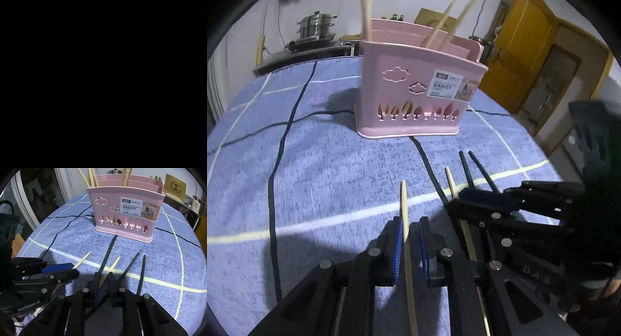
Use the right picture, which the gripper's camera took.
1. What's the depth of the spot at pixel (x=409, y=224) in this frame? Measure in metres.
0.13 m
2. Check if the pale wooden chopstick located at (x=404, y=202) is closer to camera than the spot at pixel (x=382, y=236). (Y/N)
N
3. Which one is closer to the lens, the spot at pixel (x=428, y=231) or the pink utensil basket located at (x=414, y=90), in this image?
the spot at pixel (x=428, y=231)
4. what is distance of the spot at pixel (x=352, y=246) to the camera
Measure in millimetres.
107 mm
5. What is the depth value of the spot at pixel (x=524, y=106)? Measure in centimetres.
256 cm
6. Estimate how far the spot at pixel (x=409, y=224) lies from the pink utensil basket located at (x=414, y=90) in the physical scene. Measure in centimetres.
13 cm
